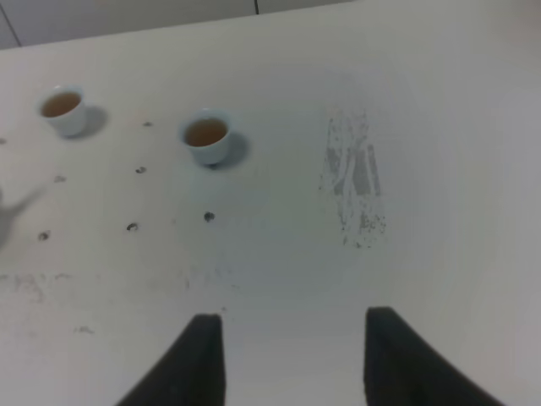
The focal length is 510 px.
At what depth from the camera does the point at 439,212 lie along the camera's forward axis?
1.505ft

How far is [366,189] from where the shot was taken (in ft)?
1.592

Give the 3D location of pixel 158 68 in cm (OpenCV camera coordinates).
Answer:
(-14.5, -17.3, 65.7)

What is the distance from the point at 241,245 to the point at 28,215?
8.87 inches

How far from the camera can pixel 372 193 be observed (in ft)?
1.582

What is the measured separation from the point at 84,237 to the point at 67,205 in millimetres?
51

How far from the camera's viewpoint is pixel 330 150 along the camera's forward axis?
0.525m

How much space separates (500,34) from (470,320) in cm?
38.4

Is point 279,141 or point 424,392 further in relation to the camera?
point 279,141

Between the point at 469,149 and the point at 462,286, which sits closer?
the point at 462,286

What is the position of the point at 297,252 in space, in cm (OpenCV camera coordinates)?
(2.2, 4.2, 45.0)

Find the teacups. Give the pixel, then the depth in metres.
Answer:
(63, 103), 0.580 metres

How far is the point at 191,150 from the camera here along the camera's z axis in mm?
499

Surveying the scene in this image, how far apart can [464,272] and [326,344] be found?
127mm

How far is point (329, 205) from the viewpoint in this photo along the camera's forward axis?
0.480 m

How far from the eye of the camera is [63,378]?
0.402 meters

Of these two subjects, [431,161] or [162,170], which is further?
[162,170]

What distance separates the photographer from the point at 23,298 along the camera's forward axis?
456 millimetres
